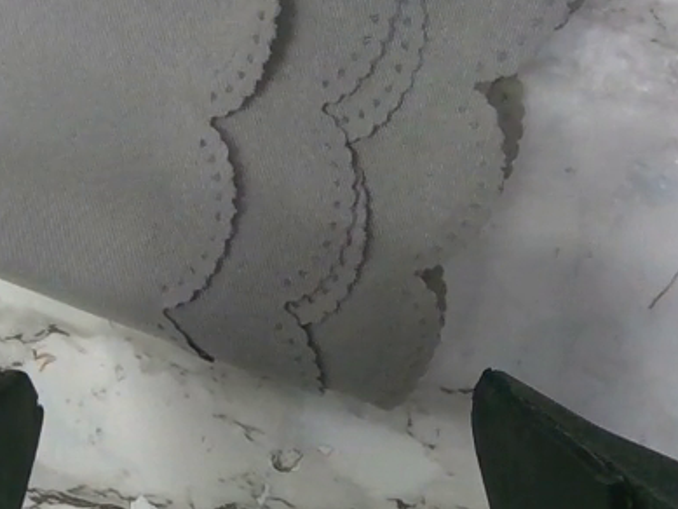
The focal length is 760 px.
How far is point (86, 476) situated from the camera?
18.8cm

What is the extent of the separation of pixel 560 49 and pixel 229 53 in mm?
59

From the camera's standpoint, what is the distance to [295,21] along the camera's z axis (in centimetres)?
13.5

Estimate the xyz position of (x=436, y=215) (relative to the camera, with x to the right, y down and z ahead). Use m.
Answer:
(0.017, -0.007, 0.137)

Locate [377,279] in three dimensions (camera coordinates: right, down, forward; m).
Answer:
(0.007, 0.005, 0.141)

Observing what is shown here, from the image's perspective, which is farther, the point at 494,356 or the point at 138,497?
the point at 138,497

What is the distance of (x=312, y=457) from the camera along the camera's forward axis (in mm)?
175

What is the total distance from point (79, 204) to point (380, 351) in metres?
0.07

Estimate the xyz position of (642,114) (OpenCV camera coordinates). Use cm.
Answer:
(5.4, -2.5, 14.2)

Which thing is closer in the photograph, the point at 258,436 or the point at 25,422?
the point at 25,422

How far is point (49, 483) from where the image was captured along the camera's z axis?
0.628 ft

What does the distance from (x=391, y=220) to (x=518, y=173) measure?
0.03m

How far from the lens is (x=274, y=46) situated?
0.449 feet

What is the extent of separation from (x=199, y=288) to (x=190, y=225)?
1.2cm

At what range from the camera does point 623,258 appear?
150 mm

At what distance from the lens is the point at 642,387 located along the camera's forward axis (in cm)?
15.6

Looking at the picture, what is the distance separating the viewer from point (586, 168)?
5.73 inches

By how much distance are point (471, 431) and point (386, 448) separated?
1.9 cm

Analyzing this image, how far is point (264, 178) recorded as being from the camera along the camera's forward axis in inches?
5.58

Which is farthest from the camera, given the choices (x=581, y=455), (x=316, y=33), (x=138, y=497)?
(x=138, y=497)

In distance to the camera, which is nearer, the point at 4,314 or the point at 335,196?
the point at 335,196

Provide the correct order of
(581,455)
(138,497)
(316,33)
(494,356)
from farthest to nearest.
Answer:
(138,497)
(494,356)
(316,33)
(581,455)

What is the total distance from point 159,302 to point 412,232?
0.05 m
